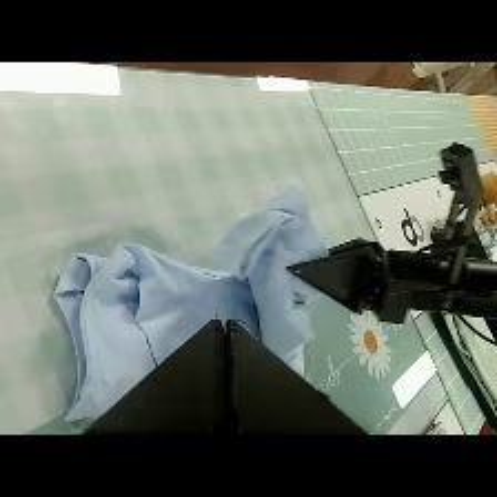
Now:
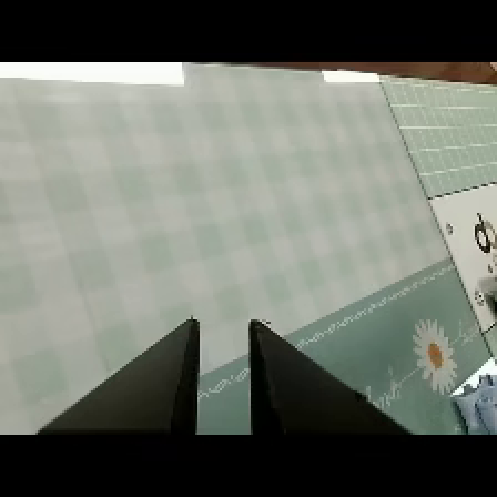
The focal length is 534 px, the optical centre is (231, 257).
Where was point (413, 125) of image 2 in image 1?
[342, 127]
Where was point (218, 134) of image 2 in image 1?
[154, 139]
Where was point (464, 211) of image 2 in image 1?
[392, 207]
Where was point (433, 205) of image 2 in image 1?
[362, 201]
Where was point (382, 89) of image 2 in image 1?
[311, 96]
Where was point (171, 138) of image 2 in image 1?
[108, 144]
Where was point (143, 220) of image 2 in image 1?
[83, 223]
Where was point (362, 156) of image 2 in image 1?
[294, 157]
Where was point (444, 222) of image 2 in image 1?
[373, 218]
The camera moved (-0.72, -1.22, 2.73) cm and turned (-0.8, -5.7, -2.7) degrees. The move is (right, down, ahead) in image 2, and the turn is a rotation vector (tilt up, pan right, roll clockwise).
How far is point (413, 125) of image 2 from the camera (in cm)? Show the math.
Match in image 1: (342, 127)
Lens distortion: small
Without the rotation = (342, 127) rotated by (0.8, 5.7, 2.7) degrees = (406, 122)
Shift in x = 406 - 413 = -7 px, too small to triangulate
Depth by eye ~ 103.5 cm
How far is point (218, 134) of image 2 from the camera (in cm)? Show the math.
Match in image 1: (154, 139)
Lens distortion: small
Without the rotation = (154, 139) rotated by (0.8, 5.7, 2.7) degrees = (213, 130)
Shift in x = 213 - 218 = -5 px, too small to triangulate
Depth by eye ~ 67.4 cm
